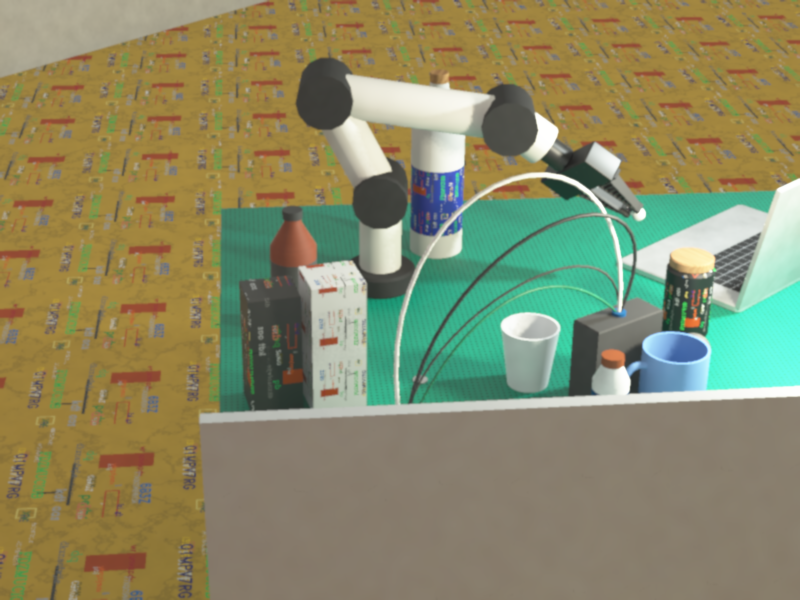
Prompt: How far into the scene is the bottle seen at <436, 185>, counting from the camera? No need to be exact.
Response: 242 cm.

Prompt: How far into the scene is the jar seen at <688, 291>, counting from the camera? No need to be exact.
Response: 218 cm.

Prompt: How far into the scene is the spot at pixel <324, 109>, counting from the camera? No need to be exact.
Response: 221 cm.

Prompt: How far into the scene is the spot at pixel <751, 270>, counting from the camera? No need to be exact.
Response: 226 cm.

